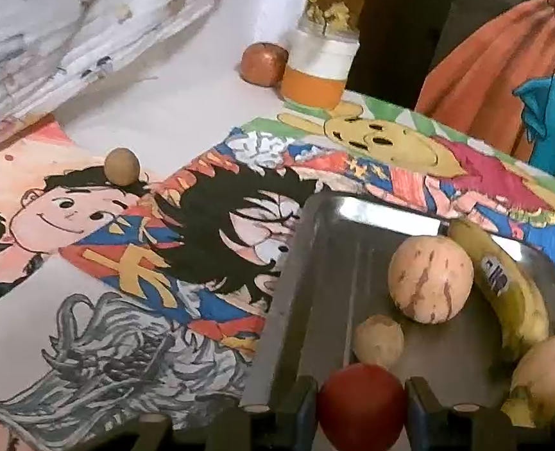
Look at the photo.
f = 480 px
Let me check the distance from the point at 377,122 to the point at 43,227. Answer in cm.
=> Around 44.1cm
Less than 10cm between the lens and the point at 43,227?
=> No
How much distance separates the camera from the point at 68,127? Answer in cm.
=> Around 40.3cm
